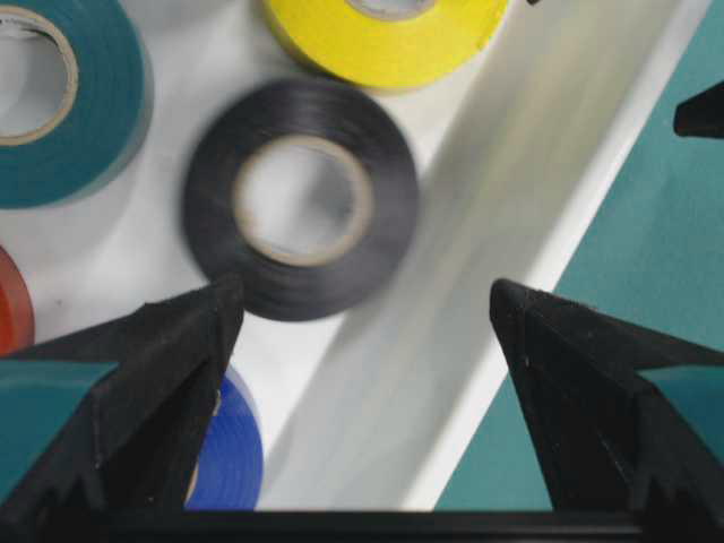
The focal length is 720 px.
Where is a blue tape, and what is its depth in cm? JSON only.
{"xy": [232, 455], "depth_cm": 20.9}
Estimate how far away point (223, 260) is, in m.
0.20
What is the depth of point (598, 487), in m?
0.12
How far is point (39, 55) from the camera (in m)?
0.21
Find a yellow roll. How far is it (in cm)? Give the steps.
Pixel: (368, 50)
Edge pixels: (283, 44), (485, 44)
Size in pixels = 485 - 283 = 202 px
Actual size: about 5.9 cm
Depth = focal length * actual size / size in pixels = 720 * 5.9 / 202 = 21.0 cm
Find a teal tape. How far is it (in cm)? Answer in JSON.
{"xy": [94, 141], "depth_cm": 19.6}
